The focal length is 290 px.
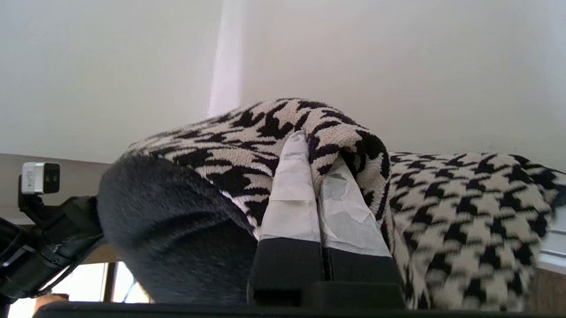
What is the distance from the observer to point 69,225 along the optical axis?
0.38 metres

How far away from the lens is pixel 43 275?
0.38 m

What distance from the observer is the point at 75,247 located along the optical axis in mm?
383

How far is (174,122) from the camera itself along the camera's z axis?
61.4cm

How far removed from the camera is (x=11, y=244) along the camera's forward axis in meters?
0.37

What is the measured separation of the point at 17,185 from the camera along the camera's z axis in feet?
1.51

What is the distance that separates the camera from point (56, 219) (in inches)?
15.20

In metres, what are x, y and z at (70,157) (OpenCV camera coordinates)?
(-0.384, -0.003, 0.503)

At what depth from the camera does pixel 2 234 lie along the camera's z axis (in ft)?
1.20

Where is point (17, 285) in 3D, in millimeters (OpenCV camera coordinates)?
(-352, 165, 369)

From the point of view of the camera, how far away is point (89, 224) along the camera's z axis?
38.2 centimetres
